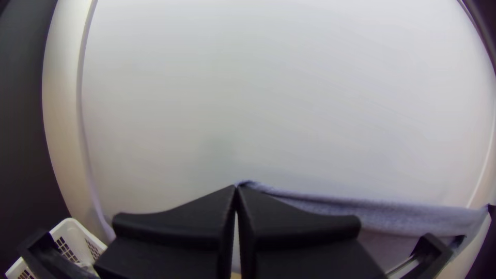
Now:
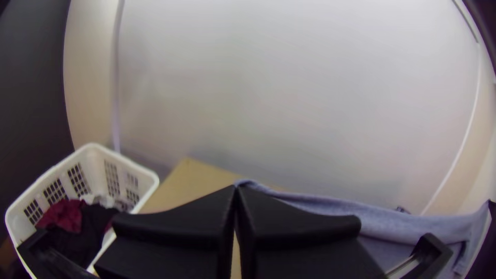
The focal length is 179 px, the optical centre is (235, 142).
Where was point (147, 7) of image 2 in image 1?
[110, 67]
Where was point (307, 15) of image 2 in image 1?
[325, 79]
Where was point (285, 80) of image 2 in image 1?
[291, 180]
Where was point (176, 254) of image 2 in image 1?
on the gripper
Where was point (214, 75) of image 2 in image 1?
[196, 171]
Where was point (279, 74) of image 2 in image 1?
[283, 172]
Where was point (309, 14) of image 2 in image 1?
[329, 77]
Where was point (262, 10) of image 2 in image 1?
[257, 74]
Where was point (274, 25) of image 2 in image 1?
[276, 100]
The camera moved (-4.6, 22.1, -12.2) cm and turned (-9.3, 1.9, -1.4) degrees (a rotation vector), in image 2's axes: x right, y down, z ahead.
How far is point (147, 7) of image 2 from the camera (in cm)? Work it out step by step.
In image 1: (110, 67)
Lens distortion: too large to triangulate
Estimated depth ≈ 47.0 cm
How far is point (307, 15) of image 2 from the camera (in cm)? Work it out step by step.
In image 1: (325, 79)
Lens distortion: too large to triangulate
Estimated depth ≈ 41.2 cm
